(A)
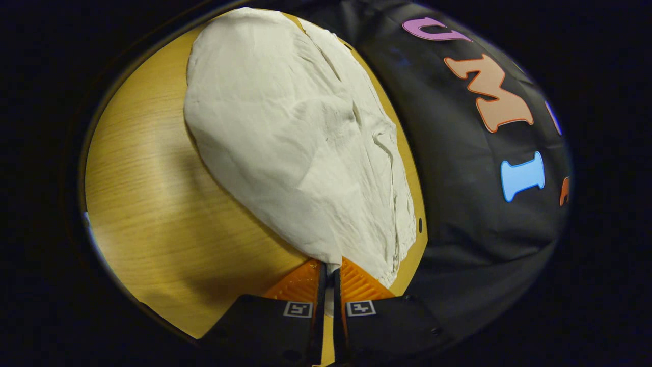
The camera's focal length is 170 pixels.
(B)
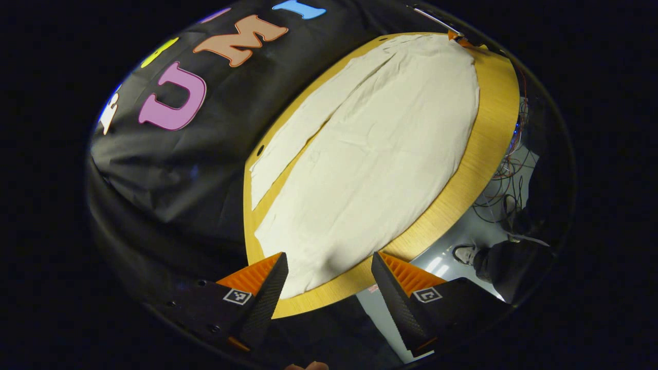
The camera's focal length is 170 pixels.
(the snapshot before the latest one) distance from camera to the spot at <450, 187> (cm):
50.0
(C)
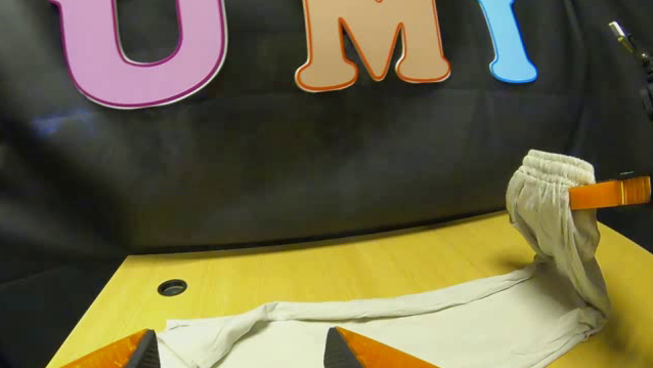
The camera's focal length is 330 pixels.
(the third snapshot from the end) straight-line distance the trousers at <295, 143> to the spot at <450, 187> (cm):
62.4
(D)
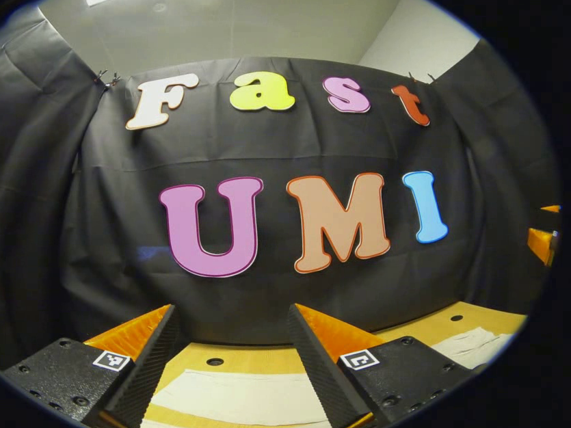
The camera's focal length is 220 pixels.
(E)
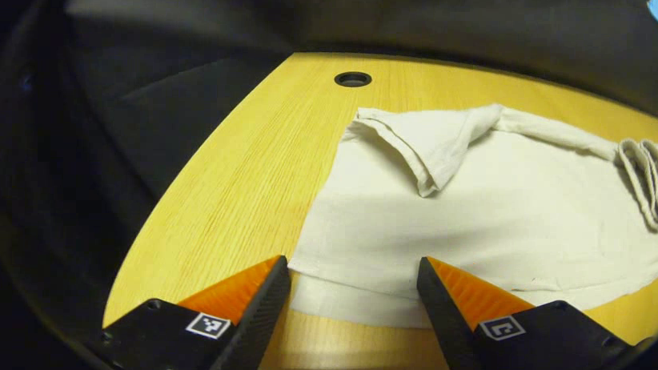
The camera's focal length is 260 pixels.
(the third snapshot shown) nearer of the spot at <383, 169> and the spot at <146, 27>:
spot at <146, 27>
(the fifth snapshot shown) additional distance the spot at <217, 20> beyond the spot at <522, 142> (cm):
10.9
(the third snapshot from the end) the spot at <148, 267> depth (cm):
54.3
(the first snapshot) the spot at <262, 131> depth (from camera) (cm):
11.0
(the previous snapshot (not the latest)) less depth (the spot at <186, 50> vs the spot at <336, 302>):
spot at <336, 302>
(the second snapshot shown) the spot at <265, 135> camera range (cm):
65.8
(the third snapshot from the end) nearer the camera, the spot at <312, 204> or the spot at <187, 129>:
spot at <187, 129>
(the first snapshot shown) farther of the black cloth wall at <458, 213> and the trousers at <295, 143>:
black cloth wall
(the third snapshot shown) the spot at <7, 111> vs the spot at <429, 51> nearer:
spot at <7, 111>
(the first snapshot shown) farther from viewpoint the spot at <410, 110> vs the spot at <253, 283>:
spot at <410, 110>
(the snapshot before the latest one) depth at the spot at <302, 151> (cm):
65.9
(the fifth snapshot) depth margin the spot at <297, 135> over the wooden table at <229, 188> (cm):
4.4
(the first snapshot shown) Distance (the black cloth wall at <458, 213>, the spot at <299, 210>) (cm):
66.3
